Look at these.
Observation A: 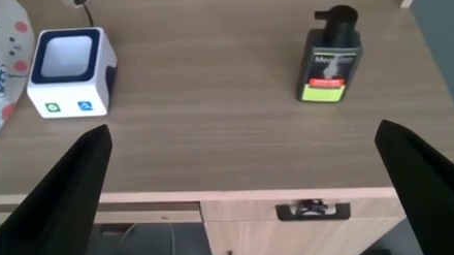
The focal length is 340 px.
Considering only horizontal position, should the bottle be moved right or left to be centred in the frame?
left
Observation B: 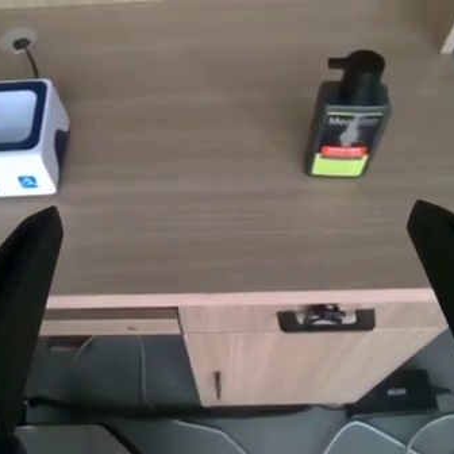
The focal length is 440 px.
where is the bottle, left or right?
right
